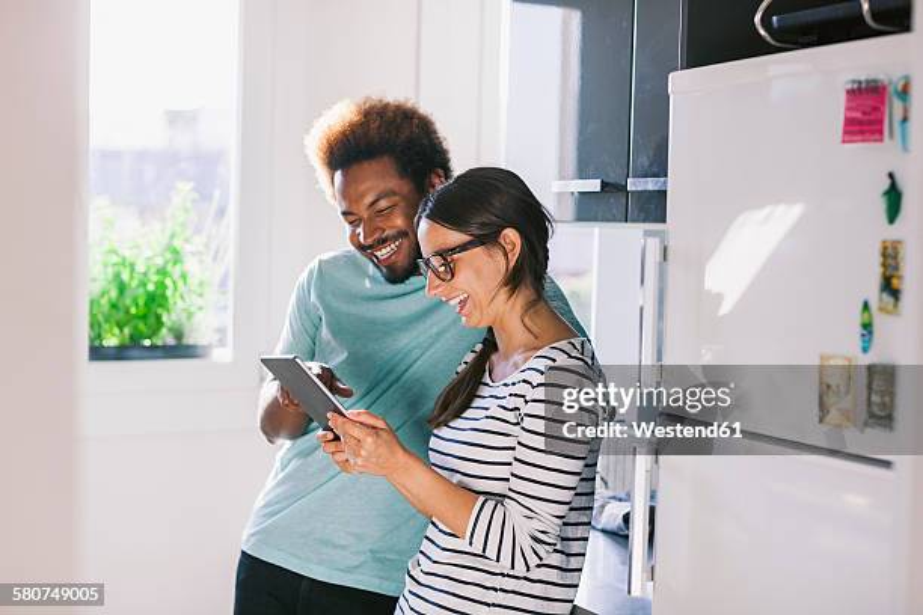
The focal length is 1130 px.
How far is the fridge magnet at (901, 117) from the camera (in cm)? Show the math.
Edge pixels: (902, 75), (902, 150)
Actual size ≈ 8.4 cm
Size in the image = 150 − 75 = 75 px
Depth = focal length × actual size ÷ size in the image = 1130 × 8.4 ÷ 75 = 126.6 cm
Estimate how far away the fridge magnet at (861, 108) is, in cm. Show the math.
Edge pixels: (864, 79), (864, 143)
Actual size ≈ 7.5 cm
Size in the image = 143 − 79 = 64 px
Depth = focal length × actual size ÷ size in the image = 1130 × 7.5 ÷ 64 = 132.4 cm
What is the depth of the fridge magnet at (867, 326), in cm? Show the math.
Edge pixels: (867, 299), (866, 354)
Actual size ≈ 6.4 cm
Size in the image = √((867 − 866)² + (354 − 299)²) = 55 px
Depth = focal length × actual size ÷ size in the image = 1130 × 6.4 ÷ 55 = 131.5 cm
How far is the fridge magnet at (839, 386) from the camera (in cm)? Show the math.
Edge pixels: (837, 354), (836, 427)
Actual size ≈ 8.8 cm
Size in the image = √((837 − 836)² + (427 − 354)²) = 73 px
Depth = focal length × actual size ÷ size in the image = 1130 × 8.8 ÷ 73 = 136.2 cm
